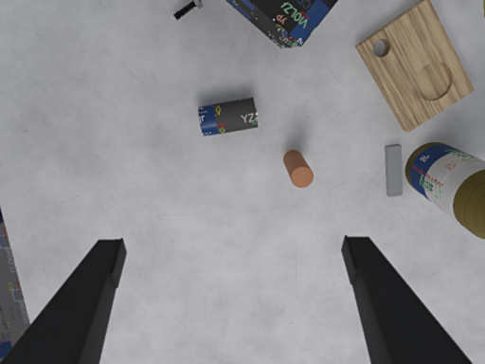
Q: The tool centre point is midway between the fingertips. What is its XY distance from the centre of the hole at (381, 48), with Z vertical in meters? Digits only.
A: 0.166
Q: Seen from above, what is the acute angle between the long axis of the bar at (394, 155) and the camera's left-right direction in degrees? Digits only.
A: 82
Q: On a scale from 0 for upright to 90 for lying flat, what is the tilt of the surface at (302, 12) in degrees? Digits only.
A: 90
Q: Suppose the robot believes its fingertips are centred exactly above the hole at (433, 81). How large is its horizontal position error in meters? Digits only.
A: 0.214
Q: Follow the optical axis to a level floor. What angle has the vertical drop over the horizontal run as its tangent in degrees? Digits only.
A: 72
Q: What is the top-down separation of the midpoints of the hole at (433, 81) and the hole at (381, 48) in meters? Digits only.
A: 0.069
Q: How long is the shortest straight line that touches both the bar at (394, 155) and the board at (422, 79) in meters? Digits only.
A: 0.016
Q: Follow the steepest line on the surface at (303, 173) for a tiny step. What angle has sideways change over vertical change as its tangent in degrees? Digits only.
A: 90
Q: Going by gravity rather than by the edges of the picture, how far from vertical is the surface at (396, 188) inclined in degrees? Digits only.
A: 90
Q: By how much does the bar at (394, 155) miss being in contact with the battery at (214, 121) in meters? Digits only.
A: 0.151
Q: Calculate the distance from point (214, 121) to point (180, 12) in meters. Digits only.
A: 0.116
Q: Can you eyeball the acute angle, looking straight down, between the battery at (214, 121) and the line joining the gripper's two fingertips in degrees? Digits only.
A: 10
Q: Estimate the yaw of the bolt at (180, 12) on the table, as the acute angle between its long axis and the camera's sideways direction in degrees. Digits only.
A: 33
